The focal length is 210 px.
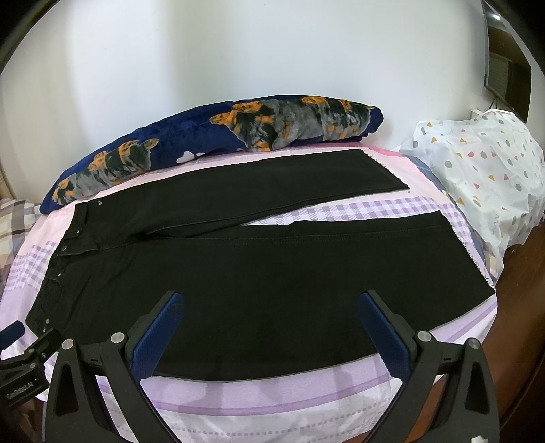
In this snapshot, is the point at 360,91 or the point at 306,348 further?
the point at 360,91

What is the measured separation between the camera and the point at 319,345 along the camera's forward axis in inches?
7.02

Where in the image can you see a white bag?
(477, 164)

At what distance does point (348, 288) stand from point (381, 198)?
214 mm

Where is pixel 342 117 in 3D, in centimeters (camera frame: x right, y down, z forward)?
(18.4, -29.2, 45.8)

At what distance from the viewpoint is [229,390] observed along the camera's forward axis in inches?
5.97

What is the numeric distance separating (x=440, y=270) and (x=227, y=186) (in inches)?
14.99

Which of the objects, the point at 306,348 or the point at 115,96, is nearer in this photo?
the point at 306,348

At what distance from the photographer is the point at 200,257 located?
0.866 feet

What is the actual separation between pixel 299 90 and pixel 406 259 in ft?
1.730

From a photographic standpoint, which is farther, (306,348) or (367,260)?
(367,260)

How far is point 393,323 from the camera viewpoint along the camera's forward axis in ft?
0.236

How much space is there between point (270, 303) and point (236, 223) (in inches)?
5.34

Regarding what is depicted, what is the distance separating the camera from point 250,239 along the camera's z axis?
28.4 cm

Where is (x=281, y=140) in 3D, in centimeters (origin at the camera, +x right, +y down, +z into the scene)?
(2.5, -22.1, 47.6)

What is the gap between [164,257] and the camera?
263mm

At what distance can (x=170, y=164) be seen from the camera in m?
0.460

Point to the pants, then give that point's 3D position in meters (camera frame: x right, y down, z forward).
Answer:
(255, 273), at (-0.018, 0.050, 0.245)

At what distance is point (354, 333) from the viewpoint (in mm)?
183
